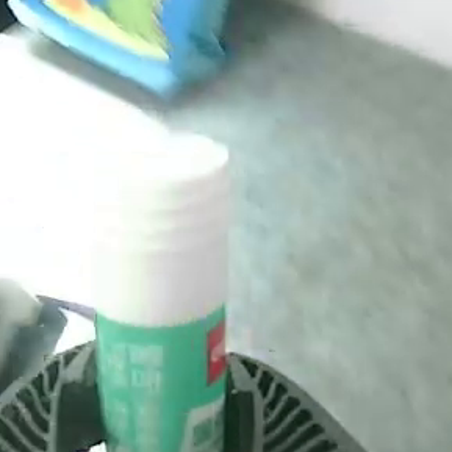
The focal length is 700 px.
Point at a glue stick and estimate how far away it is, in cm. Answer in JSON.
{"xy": [160, 279], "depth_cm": 10.4}
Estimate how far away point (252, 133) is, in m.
0.518
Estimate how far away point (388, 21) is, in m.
0.540
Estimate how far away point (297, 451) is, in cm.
10.3
